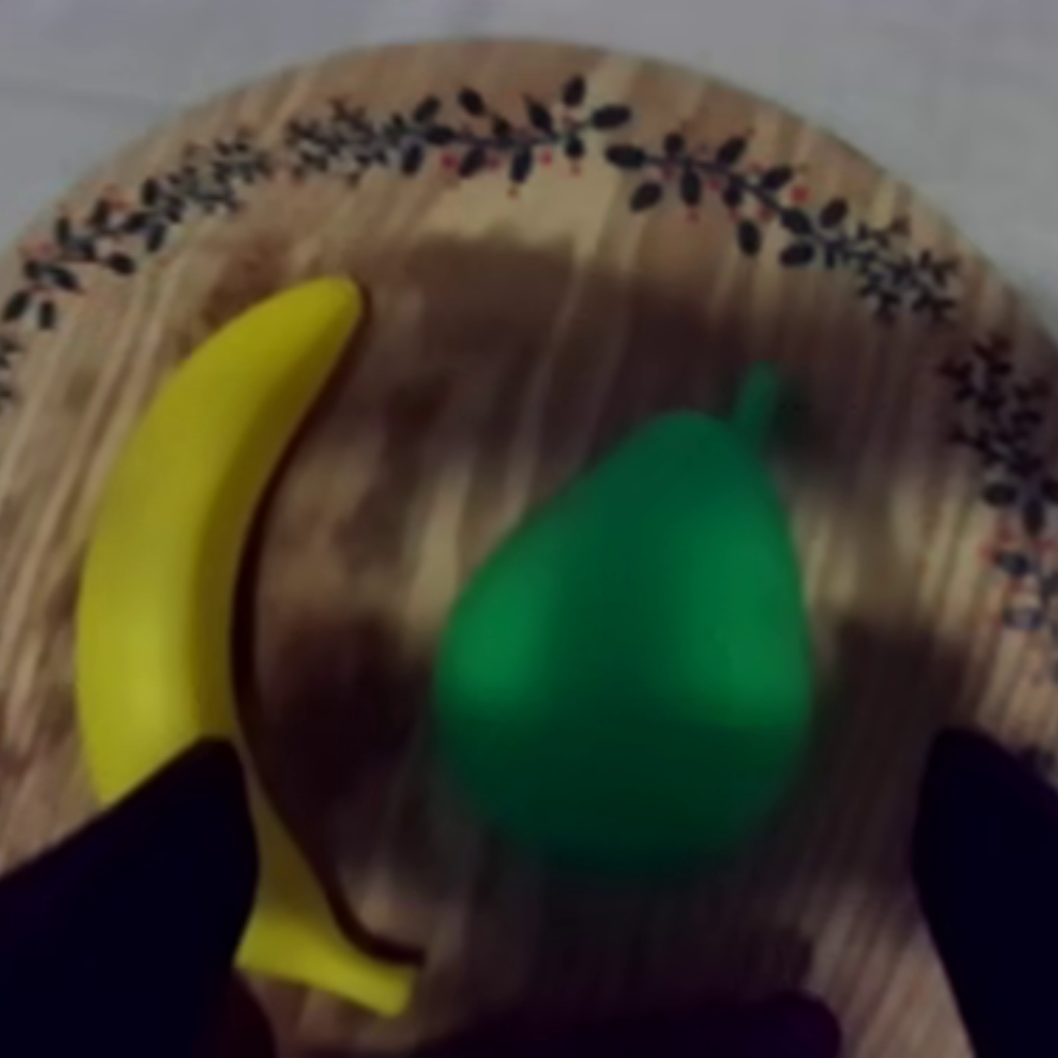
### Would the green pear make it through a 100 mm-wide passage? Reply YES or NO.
YES.

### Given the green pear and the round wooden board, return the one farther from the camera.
The round wooden board.

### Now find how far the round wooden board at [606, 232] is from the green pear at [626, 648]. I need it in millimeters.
94 mm.

